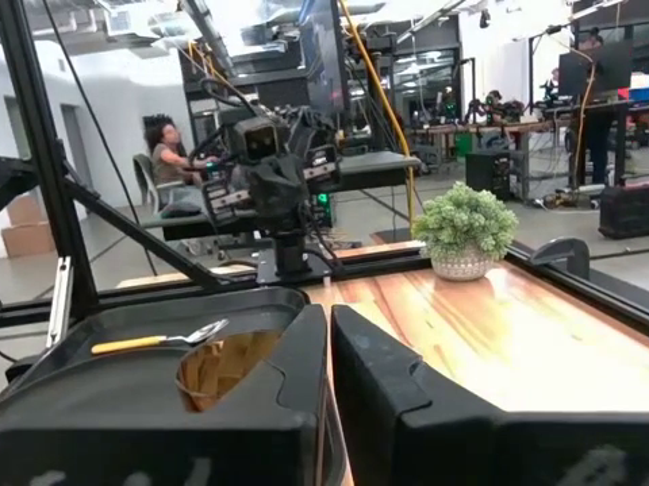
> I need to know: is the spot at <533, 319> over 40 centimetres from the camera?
yes
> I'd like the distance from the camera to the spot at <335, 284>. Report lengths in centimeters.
around 74.9 centimetres
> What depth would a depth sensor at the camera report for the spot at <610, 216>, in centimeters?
around 349.5 centimetres
